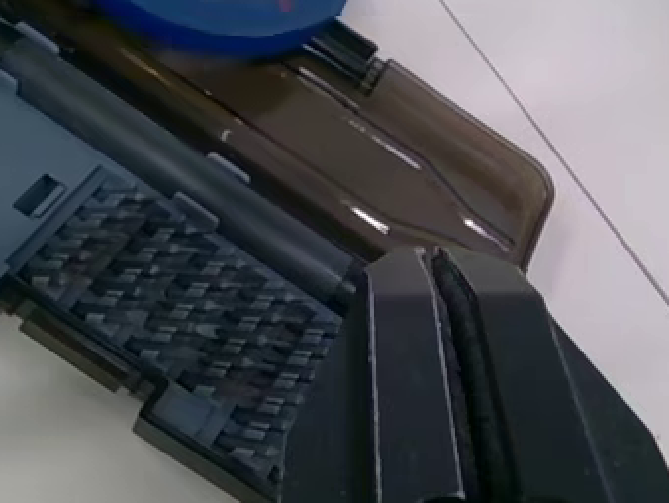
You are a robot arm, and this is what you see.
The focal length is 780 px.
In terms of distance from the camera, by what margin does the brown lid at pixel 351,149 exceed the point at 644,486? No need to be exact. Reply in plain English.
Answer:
Estimated 0.22 m.
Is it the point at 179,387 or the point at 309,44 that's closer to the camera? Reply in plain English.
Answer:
The point at 179,387 is nearer the lens.
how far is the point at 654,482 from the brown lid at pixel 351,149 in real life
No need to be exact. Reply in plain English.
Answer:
roughly 0.23 m
